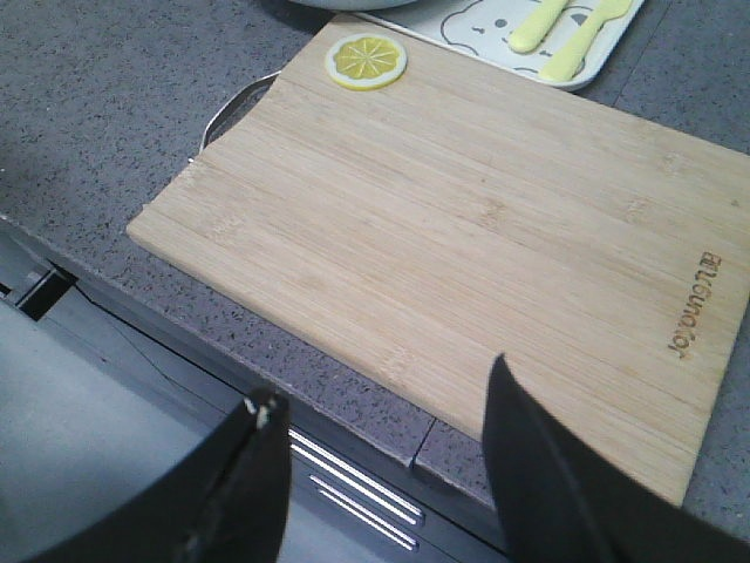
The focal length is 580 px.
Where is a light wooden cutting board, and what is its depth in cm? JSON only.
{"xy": [469, 235], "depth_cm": 33.8}
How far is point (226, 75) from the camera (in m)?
0.440
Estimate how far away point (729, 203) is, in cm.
34.1
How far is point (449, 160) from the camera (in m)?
0.369
